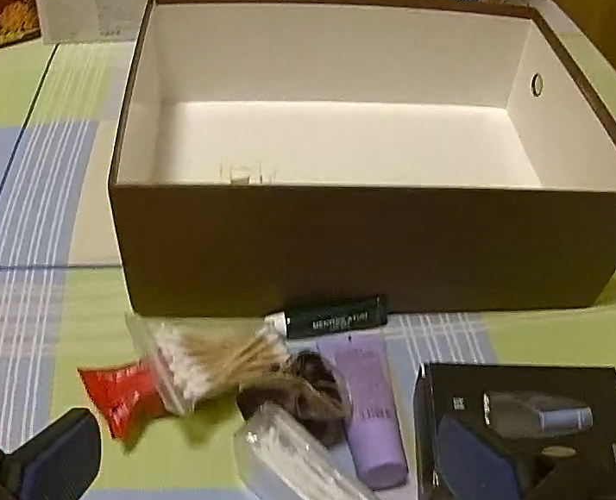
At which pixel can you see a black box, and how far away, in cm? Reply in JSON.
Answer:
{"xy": [530, 405], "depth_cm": 34.0}

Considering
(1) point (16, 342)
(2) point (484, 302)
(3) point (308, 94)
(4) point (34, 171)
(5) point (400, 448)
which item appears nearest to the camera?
(5) point (400, 448)

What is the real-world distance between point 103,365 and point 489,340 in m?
0.256

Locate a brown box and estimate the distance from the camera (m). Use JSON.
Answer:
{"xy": [370, 259], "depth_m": 0.387}

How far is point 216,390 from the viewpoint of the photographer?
34.1 centimetres

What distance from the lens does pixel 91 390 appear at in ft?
1.132

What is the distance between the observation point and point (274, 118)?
565mm

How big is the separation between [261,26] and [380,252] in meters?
0.247

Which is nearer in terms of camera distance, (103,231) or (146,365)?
(146,365)

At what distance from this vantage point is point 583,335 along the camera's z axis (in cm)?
43.3

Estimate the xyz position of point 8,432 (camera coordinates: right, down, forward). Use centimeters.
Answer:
(-17.9, 10.9, 34.6)

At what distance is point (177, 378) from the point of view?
347mm

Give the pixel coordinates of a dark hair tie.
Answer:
(297,396)

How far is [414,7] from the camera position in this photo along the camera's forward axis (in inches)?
20.31

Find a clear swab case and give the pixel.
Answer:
(314, 496)

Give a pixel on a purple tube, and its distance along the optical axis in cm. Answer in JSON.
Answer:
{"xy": [370, 418], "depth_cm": 34.9}

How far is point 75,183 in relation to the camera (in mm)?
493

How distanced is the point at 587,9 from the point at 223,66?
61.1cm

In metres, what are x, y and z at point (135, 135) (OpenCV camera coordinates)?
(-0.116, -0.077, 0.417)

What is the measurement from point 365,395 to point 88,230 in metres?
0.240

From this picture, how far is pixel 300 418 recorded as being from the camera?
0.330 meters

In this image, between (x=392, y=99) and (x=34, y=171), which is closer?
(x=34, y=171)

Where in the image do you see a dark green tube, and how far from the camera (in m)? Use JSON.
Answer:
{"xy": [336, 316], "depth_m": 0.411}
